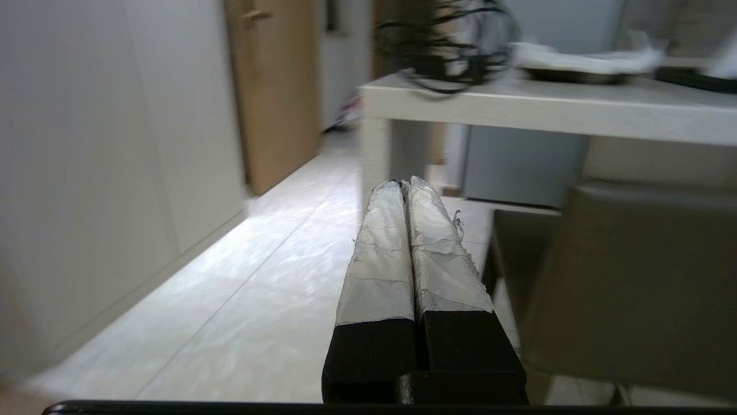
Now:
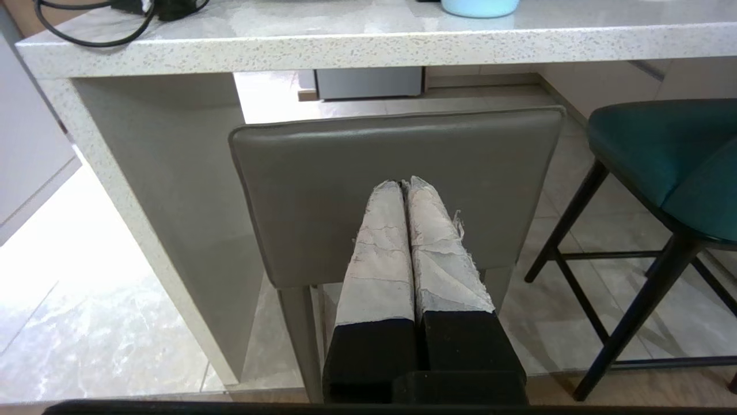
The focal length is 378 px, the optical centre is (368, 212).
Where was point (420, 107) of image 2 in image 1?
hidden
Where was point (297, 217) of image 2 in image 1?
[605, 289]
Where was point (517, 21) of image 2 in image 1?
out of view
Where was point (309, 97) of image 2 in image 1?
[451, 193]
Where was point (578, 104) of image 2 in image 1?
out of view
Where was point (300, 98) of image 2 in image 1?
[442, 192]
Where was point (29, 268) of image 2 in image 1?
[191, 298]
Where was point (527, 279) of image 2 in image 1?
out of view
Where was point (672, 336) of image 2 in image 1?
out of view
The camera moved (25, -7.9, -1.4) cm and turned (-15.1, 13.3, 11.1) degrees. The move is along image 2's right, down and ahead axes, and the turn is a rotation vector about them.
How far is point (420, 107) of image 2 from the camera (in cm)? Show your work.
Match in image 1: hidden, so can't triangulate
Depth ≈ 222.6 cm
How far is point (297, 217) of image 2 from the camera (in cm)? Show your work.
Match in image 1: (605, 289)
Lens distortion: small
Without the rotation = (605, 289) rotated by (15.1, -13.3, -11.1) degrees = (496, 152)
Shift in x = 496 − 297 = 199 px
Pixels from centre = 496 − 368 = 128 px
Depth = (focal length × move right − pixels from centre × move ahead) ÷ shift = (378 × 25 − 128 × (-1.4)) ÷ 199 = (9450 − (-179.2)) ÷ 199 = 9629.2 ÷ 199 = 48.4 cm
